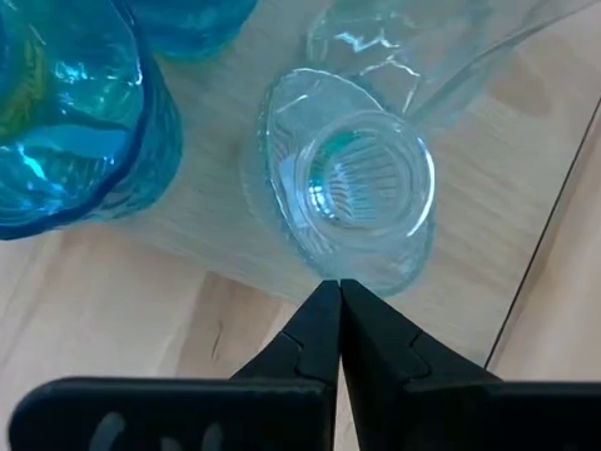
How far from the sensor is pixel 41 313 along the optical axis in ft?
0.65

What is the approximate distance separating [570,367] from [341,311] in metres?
0.26

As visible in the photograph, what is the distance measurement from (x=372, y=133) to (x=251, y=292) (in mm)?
107

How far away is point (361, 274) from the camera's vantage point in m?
0.18

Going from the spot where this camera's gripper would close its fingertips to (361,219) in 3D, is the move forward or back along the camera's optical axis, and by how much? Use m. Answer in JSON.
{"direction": "forward", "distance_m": 0.060}

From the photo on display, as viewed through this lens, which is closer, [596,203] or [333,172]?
[333,172]

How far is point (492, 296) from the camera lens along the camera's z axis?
7.74 inches

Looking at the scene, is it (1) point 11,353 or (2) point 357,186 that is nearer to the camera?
(2) point 357,186

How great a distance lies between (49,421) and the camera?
0.03 m

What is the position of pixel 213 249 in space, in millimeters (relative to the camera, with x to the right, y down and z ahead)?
(-36, 10, 169)

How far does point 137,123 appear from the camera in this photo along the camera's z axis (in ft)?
0.27

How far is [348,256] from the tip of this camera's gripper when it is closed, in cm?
6.4

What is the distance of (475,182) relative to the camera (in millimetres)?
191

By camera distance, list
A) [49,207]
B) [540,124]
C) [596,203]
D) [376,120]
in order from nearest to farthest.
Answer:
[49,207] < [376,120] < [540,124] < [596,203]

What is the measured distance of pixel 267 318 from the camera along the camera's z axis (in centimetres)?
22.1

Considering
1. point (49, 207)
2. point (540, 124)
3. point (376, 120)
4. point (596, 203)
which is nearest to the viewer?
point (49, 207)

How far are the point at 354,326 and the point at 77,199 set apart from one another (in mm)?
61

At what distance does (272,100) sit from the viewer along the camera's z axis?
0.551ft

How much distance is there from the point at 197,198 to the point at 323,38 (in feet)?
0.28

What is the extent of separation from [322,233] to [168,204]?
63mm

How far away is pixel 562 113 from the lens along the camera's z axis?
7.80 inches

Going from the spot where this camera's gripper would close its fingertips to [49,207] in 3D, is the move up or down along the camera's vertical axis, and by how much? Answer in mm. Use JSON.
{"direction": "up", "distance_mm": 24}

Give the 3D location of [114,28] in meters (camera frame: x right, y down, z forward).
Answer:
(-0.037, -0.039, 0.080)

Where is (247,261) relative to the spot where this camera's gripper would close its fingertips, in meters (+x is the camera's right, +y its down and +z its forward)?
(-0.034, -0.005, 0.063)

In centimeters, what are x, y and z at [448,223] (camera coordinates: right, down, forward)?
(7.0, -0.1, 18.9)

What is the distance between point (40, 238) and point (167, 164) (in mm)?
98
